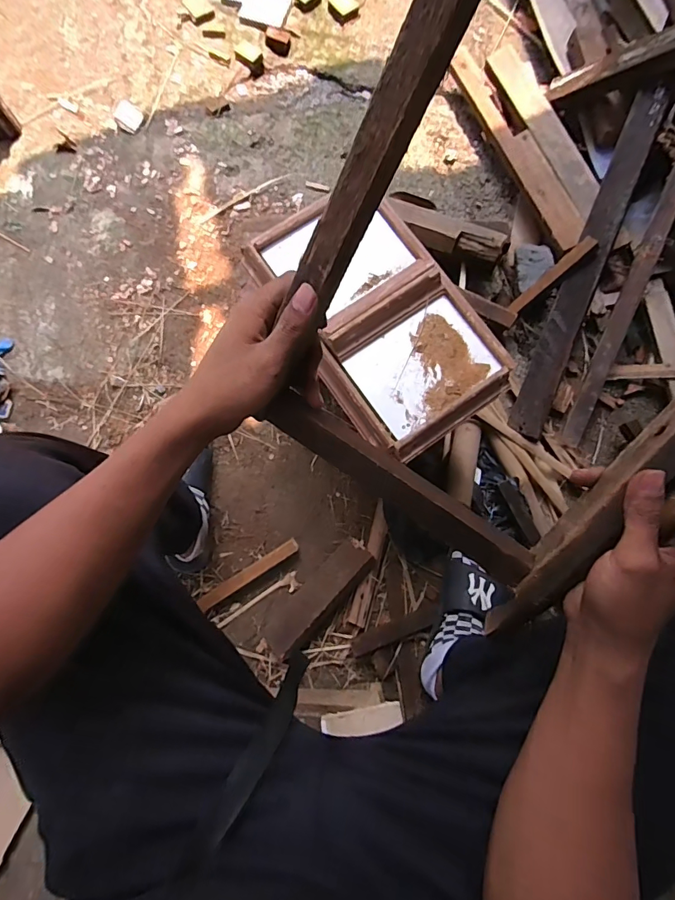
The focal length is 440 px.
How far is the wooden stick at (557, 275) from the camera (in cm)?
82.4
